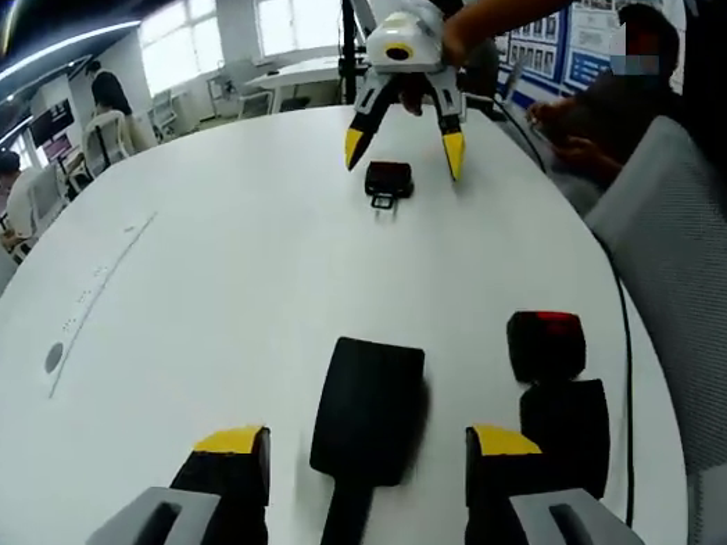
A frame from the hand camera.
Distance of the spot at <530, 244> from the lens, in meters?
0.250
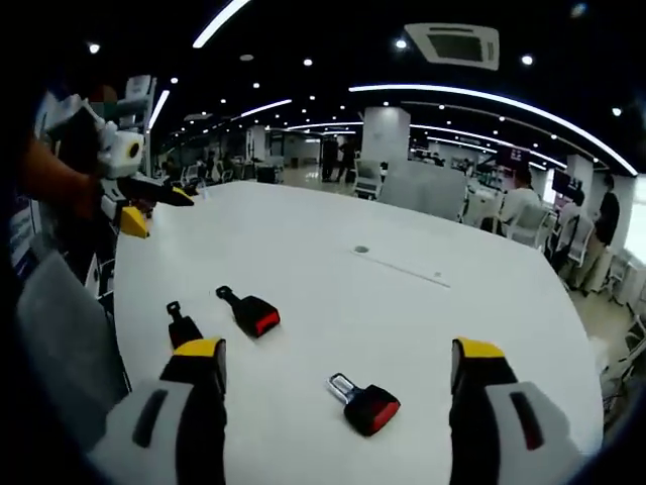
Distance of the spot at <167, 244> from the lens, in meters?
0.557
